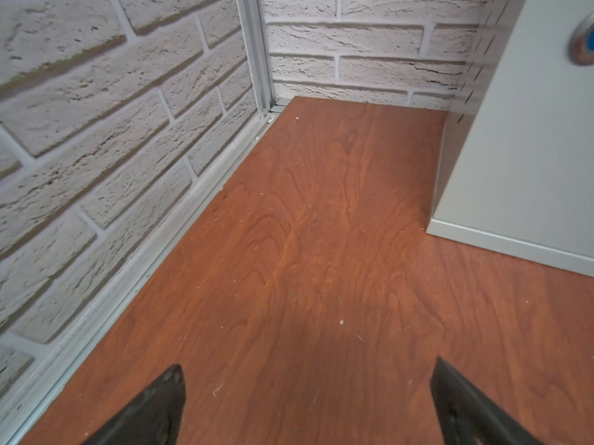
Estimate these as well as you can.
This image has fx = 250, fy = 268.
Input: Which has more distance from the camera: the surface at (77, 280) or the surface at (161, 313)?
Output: The surface at (77, 280)
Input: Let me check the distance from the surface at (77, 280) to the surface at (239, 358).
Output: Roughly 21.1 cm
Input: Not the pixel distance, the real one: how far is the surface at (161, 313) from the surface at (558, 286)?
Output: Roughly 37.7 cm
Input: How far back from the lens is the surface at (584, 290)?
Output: Roughly 21.4 cm
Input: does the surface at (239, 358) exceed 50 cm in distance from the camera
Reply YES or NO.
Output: NO
